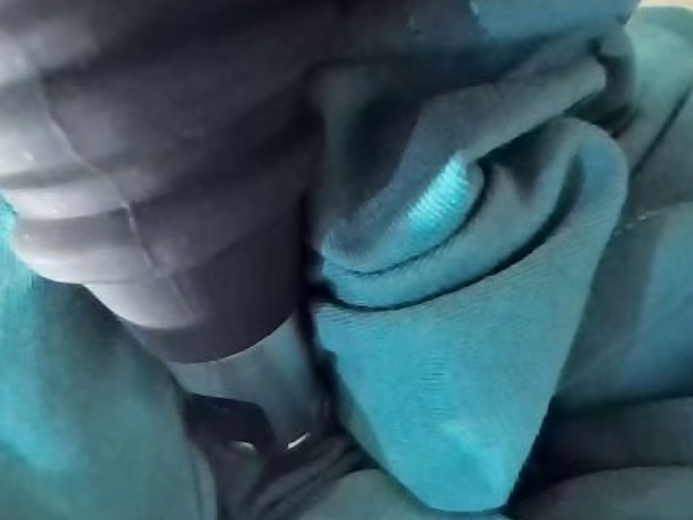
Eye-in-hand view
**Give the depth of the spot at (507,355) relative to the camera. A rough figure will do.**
70mm

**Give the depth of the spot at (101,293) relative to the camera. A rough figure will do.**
61mm

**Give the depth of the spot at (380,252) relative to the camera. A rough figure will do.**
65mm

